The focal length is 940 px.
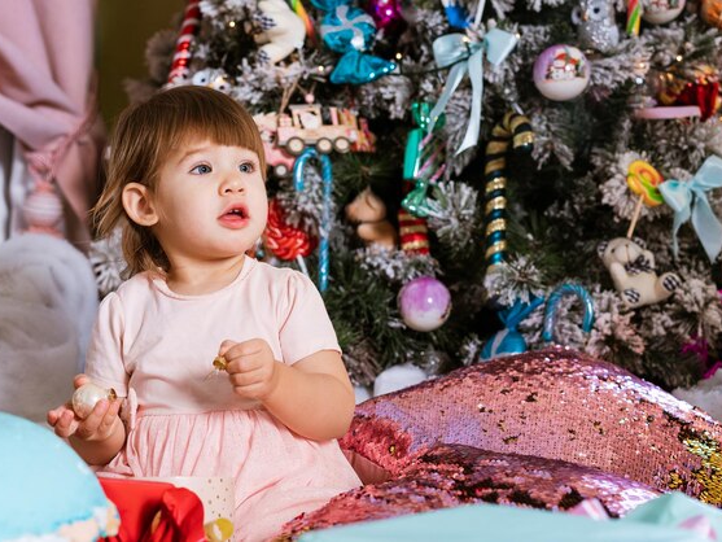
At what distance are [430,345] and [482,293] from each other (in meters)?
0.14

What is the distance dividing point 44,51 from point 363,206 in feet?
2.46

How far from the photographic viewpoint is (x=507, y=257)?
1628mm

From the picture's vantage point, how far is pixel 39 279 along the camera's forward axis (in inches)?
71.4

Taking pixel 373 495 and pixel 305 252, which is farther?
pixel 305 252

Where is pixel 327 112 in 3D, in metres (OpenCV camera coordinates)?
(-0.06, -0.28, 1.68)

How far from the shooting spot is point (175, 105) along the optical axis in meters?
0.95

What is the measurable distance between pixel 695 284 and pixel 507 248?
1.04ft

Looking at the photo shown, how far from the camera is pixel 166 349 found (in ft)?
3.02

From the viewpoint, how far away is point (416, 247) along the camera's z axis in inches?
67.0

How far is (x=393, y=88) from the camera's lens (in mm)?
1623

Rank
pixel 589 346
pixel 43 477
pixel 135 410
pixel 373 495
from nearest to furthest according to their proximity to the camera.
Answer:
1. pixel 43 477
2. pixel 373 495
3. pixel 135 410
4. pixel 589 346

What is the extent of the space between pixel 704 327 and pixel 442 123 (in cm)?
57

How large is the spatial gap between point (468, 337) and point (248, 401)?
895mm

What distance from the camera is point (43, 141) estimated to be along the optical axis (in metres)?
1.92

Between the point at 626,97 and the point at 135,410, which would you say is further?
the point at 626,97

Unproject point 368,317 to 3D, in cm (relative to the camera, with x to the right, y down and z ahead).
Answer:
(1, 8, 170)

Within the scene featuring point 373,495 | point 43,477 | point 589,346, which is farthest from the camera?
point 589,346

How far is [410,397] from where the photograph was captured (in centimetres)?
107

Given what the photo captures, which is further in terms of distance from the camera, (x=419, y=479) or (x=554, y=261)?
(x=554, y=261)

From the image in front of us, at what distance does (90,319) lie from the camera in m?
1.89

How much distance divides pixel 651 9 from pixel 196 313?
108 centimetres

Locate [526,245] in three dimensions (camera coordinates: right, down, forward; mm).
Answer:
(295, -45, 1680)
